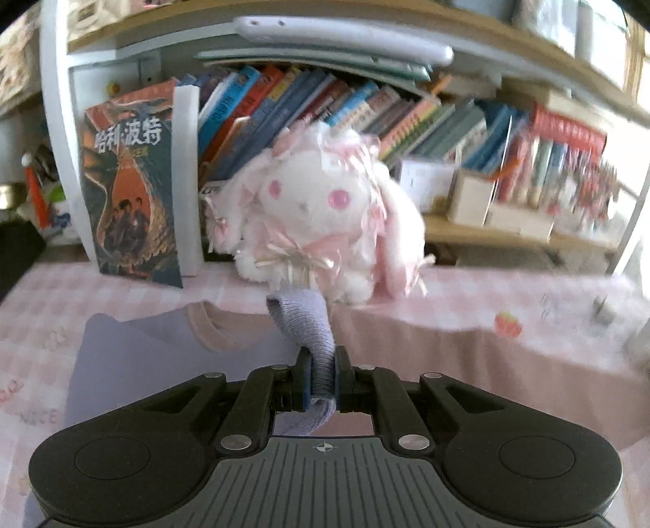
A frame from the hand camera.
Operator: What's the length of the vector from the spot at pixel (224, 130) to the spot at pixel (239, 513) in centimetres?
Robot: Around 40.8 cm
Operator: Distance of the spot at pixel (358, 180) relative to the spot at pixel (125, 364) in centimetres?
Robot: Around 27.1 cm
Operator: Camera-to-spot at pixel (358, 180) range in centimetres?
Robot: Around 25.5 cm
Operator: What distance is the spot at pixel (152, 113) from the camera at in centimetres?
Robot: Around 24.2 cm
